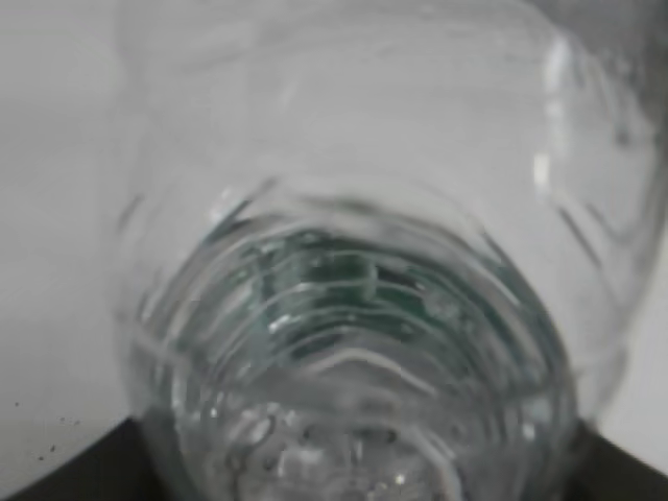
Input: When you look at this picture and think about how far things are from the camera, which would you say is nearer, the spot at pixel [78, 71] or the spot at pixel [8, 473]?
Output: The spot at pixel [8, 473].
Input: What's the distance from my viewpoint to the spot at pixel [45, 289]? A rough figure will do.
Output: About 188 mm.
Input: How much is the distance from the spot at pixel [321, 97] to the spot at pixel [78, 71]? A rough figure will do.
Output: About 150 mm.
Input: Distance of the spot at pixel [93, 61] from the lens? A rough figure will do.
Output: About 327 mm.
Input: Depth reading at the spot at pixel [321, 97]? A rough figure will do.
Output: About 308 mm.
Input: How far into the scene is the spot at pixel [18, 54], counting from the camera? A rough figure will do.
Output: About 325 mm.
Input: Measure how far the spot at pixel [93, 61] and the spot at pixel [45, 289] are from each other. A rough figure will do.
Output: About 196 mm.
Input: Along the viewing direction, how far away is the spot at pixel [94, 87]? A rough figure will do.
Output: About 303 mm.
